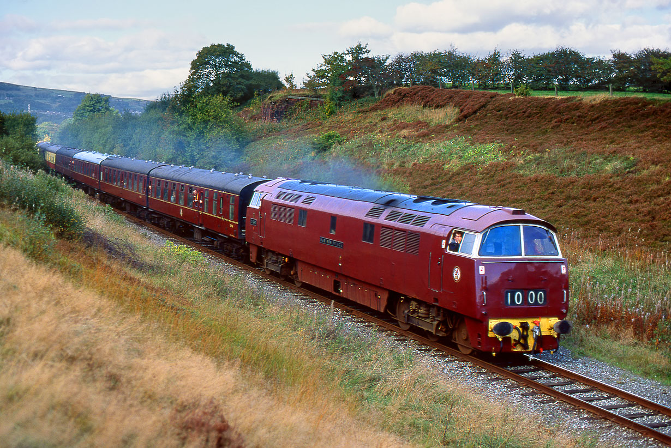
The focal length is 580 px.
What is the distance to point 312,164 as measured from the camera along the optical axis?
42.8 meters

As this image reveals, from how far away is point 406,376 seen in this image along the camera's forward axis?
9.16 m

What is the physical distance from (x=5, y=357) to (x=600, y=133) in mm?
31808

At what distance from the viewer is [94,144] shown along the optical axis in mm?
75750

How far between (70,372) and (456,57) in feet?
189

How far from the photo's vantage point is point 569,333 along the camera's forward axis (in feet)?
42.3

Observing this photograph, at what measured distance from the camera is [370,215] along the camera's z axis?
558 inches

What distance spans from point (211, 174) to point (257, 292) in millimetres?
10586

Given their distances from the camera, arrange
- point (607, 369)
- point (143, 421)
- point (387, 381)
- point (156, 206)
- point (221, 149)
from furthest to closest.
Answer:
point (221, 149)
point (156, 206)
point (607, 369)
point (387, 381)
point (143, 421)

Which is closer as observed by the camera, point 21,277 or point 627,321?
point 21,277

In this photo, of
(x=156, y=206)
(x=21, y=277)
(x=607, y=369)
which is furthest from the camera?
(x=156, y=206)

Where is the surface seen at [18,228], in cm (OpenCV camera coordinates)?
(-584, 9, 1062)

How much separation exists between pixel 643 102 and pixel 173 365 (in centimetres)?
3310

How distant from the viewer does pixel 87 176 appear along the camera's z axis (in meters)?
41.9

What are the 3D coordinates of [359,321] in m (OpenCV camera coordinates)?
(0.59, 2.40, 14.23)

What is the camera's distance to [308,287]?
18.4m

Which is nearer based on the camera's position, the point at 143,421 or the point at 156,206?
the point at 143,421

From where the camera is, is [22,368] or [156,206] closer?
[22,368]

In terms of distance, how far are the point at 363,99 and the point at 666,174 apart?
39421mm

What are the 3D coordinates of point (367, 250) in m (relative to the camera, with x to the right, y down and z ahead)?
(0.78, 0.65, 14.14)

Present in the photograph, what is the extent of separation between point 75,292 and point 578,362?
366 inches

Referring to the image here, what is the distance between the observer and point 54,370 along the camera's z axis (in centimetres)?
497

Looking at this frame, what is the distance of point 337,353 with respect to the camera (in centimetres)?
1041
